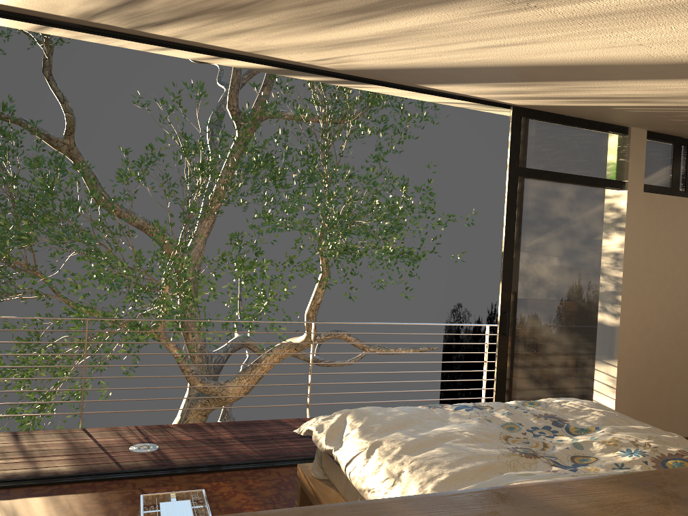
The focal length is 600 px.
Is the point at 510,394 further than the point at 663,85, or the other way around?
the point at 510,394

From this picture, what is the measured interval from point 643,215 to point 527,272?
116 cm

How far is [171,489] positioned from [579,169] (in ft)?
11.5

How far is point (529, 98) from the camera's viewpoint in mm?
3806

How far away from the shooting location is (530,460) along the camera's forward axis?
7.46 feet

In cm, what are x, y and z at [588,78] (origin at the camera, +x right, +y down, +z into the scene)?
(120, -88, 287)

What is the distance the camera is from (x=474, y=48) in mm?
2556

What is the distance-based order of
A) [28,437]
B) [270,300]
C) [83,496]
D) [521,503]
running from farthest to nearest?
[270,300], [28,437], [83,496], [521,503]

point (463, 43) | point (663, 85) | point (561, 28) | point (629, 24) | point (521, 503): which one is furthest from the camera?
point (663, 85)

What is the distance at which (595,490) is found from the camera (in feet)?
3.26

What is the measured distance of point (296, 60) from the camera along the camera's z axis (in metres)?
3.56

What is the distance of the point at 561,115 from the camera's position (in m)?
4.37

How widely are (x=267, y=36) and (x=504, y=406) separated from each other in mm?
2208

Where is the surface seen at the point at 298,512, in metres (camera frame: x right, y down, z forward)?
(-0.07, 0.36, 0.87)

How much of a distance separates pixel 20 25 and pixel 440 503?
394 centimetres

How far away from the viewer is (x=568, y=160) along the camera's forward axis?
4.40 metres

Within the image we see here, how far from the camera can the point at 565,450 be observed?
2.47 meters

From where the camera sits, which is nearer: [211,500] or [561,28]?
[561,28]

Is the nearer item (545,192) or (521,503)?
(521,503)

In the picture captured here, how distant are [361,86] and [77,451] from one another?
121 inches

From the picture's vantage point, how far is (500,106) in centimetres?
428

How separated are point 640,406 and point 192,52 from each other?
4.18 metres

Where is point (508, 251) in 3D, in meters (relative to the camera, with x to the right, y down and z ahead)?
(1.19, -0.05, 4.25)
